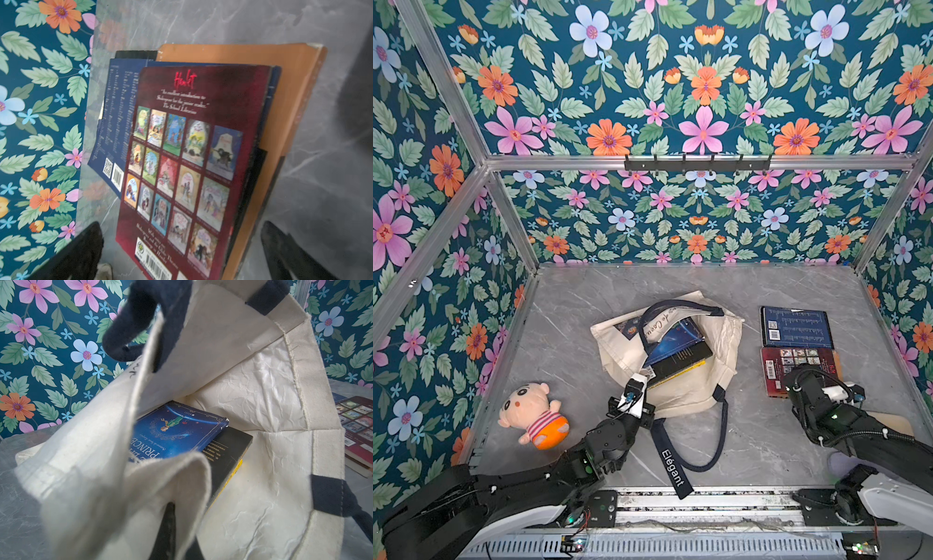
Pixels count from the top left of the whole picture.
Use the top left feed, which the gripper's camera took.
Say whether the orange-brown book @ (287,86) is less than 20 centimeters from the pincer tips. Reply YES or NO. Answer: YES.
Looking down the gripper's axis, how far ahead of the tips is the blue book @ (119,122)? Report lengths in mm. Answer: 163 millimeters.
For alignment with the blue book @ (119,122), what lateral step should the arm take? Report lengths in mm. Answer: 89 millimeters left.
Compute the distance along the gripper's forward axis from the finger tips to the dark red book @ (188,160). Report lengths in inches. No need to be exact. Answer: 2 inches.
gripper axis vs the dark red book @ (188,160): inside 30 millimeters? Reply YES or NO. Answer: YES.
